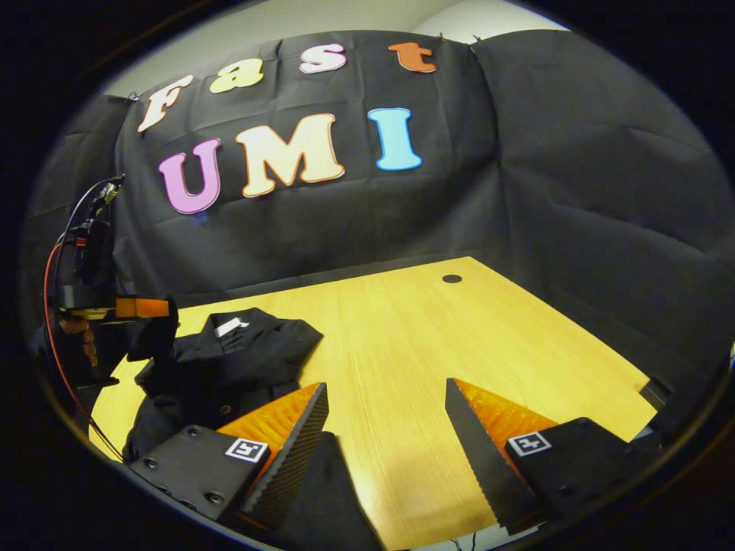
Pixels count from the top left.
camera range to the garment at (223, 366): 34.8 cm
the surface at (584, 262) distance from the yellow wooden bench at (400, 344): 74.5 cm
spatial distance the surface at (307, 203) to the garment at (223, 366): 67.4 cm
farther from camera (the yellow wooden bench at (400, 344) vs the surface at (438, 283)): The surface at (438, 283)
